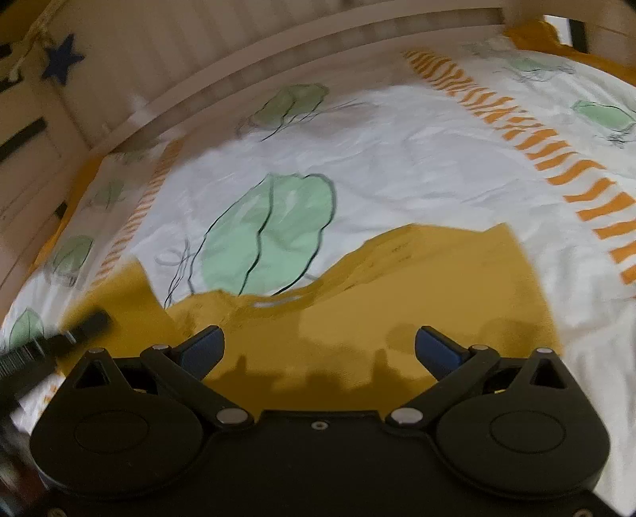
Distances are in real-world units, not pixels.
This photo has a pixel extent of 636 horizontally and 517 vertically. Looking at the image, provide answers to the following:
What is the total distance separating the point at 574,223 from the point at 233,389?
34.1 centimetres

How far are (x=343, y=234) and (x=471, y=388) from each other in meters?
0.25

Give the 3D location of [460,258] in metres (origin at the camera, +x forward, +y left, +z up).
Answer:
(0.224, -0.113, 0.002)

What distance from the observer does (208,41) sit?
74.9 centimetres

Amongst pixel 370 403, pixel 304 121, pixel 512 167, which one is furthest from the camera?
pixel 304 121

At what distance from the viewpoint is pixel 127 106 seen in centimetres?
86.4

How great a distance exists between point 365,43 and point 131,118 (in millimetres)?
890

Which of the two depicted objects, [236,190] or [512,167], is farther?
[236,190]

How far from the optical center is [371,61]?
28.85 inches

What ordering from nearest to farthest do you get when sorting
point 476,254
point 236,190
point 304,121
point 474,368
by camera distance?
1. point 474,368
2. point 476,254
3. point 236,190
4. point 304,121

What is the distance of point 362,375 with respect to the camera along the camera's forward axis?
195 millimetres

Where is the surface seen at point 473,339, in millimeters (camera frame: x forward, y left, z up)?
(177, -103, -53)

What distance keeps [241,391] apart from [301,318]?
82 mm

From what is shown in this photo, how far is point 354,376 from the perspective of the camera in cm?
19.7

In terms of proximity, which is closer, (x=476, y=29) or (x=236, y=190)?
(x=236, y=190)

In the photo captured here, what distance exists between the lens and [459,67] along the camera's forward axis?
52.6 cm

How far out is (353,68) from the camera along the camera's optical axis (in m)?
0.74

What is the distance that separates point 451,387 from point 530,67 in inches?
27.95

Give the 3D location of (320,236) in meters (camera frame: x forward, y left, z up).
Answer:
(0.323, 0.001, 0.027)

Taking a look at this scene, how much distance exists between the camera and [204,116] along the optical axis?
35.24 inches

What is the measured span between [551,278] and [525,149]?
0.20m

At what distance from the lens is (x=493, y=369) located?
0.07m

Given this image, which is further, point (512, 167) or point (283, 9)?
point (283, 9)
